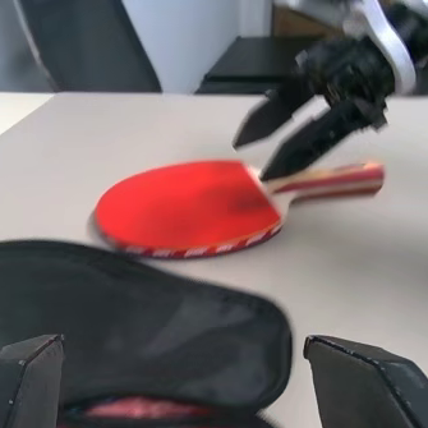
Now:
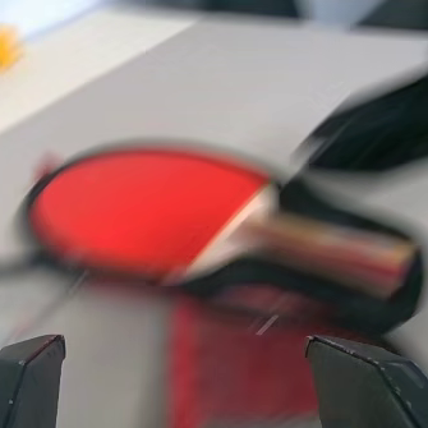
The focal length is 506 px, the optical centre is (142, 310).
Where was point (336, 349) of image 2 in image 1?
on the gripper
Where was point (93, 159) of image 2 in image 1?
out of view
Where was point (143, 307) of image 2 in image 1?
out of view
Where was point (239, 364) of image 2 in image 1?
out of view
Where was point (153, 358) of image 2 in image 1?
out of view
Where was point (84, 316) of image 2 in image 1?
out of view
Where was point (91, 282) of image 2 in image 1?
out of view
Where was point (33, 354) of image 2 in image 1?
on the gripper
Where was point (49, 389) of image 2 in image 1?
on the gripper
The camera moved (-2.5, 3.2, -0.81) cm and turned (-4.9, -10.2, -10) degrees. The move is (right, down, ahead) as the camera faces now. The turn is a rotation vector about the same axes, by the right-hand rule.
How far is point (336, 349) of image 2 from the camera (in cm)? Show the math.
Same point in image 1: it moves with the camera, so can't triangulate
Estimated depth ≈ 9.4 cm
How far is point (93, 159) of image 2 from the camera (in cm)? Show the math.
Same point in image 1: out of view, so can't triangulate
Estimated depth ≈ 40.6 cm
